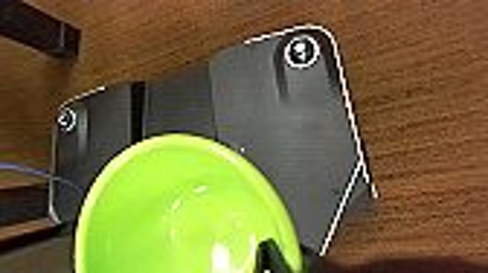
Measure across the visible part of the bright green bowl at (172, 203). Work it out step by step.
Actual span: about 10.4 cm
Endpoints: (85, 203), (280, 203)
Span in the image = 280 - 85 = 195 px
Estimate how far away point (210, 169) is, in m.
0.16
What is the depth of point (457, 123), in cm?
53.5
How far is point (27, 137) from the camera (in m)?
0.94
